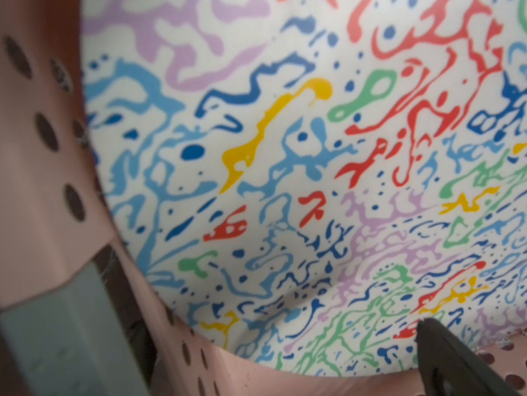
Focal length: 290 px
Image vertical correction to aim the gripper at the plate at pixel (x=390, y=103): Up
forward TCP travel left to the plate at pixel (x=390, y=103): 2 cm
the plate at pixel (x=390, y=103) side relative to gripper (left/right): Right
